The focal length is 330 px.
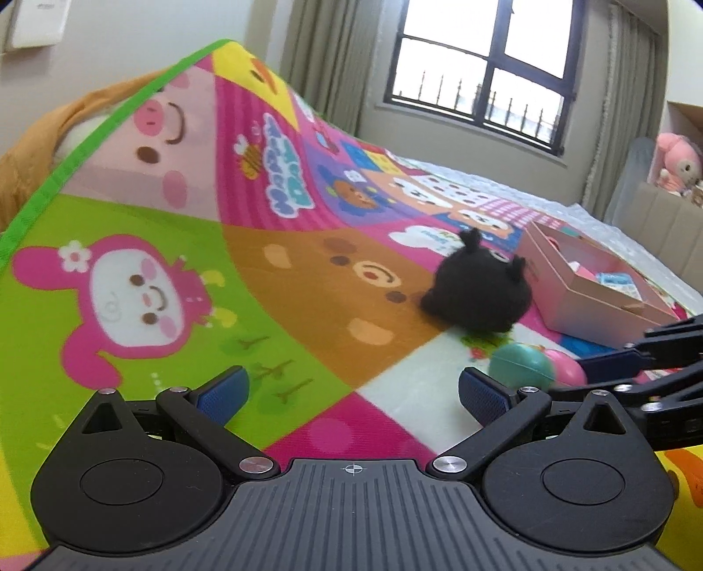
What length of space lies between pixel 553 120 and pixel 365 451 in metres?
2.654

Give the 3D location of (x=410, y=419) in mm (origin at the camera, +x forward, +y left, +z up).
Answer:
(179, -32, -74)

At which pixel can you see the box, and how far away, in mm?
(585, 286), 276 mm

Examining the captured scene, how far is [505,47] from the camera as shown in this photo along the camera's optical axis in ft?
5.497

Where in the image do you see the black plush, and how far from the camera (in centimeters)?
(477, 290), 25.2 centimeters

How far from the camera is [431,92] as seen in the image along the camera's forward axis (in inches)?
75.75

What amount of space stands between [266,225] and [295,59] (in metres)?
2.007

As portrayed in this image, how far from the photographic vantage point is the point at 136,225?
0.628ft

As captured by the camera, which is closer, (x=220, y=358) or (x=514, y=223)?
(x=220, y=358)

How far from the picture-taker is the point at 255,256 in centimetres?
28.7

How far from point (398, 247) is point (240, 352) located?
0.261 m

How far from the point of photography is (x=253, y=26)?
41.47 inches

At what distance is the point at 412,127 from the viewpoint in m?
2.006

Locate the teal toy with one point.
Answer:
[521, 365]

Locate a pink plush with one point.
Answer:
(679, 163)

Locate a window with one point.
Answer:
(479, 57)

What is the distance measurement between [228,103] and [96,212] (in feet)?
0.696

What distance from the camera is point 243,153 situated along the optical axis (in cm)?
31.9

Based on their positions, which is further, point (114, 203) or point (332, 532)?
point (114, 203)

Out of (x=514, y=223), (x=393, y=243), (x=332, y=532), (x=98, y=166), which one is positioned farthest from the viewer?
(x=514, y=223)

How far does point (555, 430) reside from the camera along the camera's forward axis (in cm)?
8.0

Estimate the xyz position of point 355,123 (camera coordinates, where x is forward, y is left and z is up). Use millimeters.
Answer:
(1908, -4, 1074)

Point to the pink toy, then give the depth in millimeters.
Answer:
[567,367], 163 millimeters
